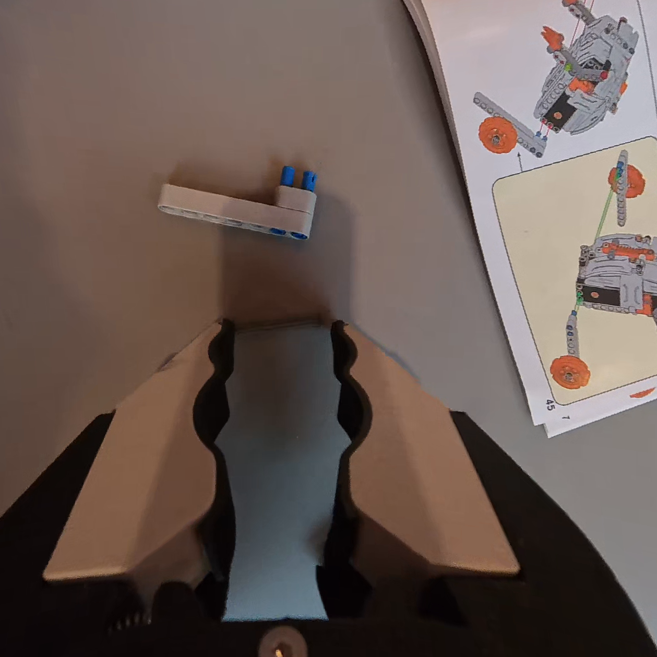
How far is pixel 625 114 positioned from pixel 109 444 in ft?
0.702

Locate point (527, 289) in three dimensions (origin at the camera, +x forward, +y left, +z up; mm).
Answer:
(171, -75, 14)

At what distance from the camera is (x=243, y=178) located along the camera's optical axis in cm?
16.0

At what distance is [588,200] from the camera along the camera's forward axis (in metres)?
0.178

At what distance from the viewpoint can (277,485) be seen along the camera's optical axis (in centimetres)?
14.9

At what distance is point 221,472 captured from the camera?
0.249 feet

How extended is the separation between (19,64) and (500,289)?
0.644ft

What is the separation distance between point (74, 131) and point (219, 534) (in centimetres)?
15.5

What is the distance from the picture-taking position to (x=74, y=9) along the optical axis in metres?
0.157

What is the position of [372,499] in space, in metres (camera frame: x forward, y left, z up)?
(0.073, -0.007, -0.030)

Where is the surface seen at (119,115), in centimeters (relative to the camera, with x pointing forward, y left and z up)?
(15.5, 7.8, 7.8)

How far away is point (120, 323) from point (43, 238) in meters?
0.041

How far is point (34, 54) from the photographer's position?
153 mm

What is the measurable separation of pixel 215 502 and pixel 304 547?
0.307 ft

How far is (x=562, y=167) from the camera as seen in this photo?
0.577 feet

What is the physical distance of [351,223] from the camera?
0.165m

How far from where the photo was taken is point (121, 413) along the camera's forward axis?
8.8 centimetres
